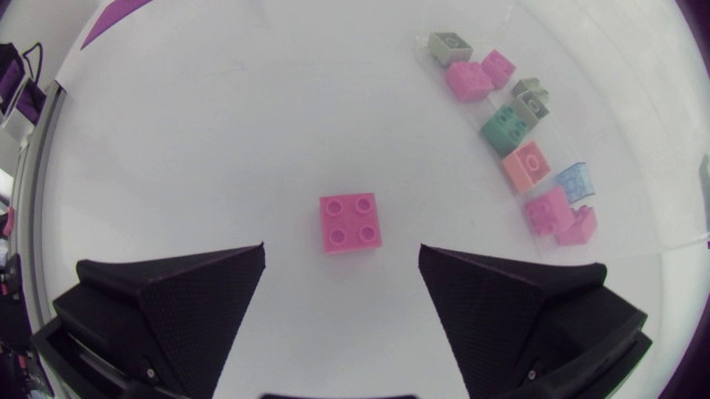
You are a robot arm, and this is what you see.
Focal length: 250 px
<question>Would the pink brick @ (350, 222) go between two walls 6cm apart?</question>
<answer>Yep.</answer>
